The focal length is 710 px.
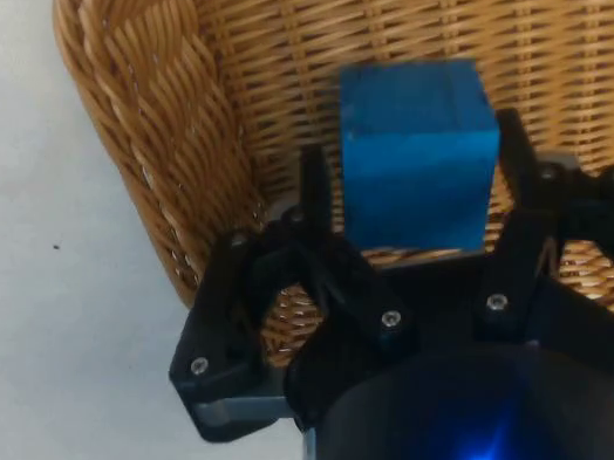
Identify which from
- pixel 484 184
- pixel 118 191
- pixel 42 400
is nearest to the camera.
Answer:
pixel 484 184

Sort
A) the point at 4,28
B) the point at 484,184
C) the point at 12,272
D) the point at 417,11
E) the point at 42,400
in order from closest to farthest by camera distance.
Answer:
the point at 484,184, the point at 417,11, the point at 4,28, the point at 12,272, the point at 42,400

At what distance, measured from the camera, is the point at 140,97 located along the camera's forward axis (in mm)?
231

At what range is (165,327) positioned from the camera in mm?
372

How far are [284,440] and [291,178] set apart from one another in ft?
0.668

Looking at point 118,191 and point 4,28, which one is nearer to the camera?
point 4,28

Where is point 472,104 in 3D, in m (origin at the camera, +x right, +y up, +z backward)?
(0.052, 0.040, -0.226)

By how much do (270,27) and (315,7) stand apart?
1.8 cm

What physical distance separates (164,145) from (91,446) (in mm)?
264

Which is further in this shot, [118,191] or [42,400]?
[42,400]

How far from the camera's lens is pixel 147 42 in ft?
0.754

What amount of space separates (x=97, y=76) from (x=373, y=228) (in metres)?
0.097

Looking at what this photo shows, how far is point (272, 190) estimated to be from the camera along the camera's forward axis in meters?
0.300

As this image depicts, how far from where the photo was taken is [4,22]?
0.897 ft

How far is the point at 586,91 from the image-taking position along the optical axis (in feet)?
0.900

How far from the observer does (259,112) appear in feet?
0.915

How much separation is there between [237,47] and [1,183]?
129 mm

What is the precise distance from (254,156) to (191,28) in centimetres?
5.8

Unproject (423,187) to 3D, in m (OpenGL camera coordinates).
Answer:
(0.037, 0.013, -0.224)

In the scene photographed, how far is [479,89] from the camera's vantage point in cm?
23.7

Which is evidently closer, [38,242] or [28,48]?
[28,48]

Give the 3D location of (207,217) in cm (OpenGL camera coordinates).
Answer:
(-3.7, 0.5, -26.9)

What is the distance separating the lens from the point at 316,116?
0.278 meters
